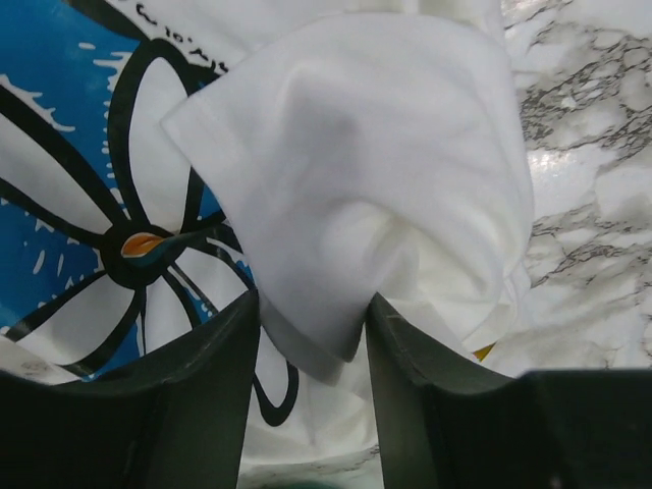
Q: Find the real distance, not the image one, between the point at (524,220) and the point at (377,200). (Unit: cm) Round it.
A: About 7 cm, straight-line.
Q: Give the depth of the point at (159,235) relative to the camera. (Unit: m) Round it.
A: Its depth is about 0.19 m.
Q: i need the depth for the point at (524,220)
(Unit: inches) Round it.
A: Maybe 6 in.
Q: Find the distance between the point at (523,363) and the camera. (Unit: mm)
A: I'd estimate 269 mm.
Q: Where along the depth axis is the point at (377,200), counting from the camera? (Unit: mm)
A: It's about 137 mm away.
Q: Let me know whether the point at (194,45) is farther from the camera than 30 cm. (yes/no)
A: no
